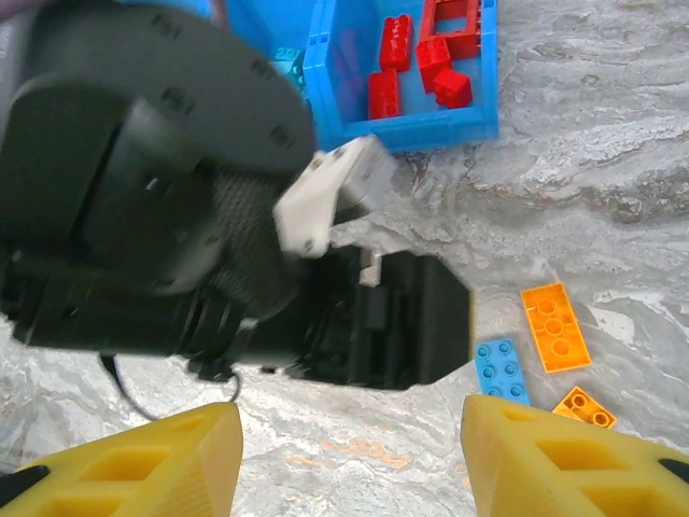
Suppose a light puff of air blows the red lego at (x=398, y=29) slightly toward the camera's right. Do the red lego at (x=398, y=29) and the orange lego at (x=561, y=345) end up closer together or further apart?
Answer: closer together
Which way should the orange lego at (x=561, y=345) slide to reach the farther side edge of the photo, left or right?
Answer: left
If the gripper traveled in a straight line from the camera to each object, which trip would be shorter, the red lego at (x=398, y=29) or the blue lego at (x=501, y=377)?
Answer: the blue lego
If someone wrongly assumed the red lego at (x=398, y=29) and the orange lego at (x=561, y=345) were equally far from the camera, would they overestimate or underestimate how big the orange lego at (x=561, y=345) is compared with the red lego at (x=398, y=29)?
Answer: overestimate
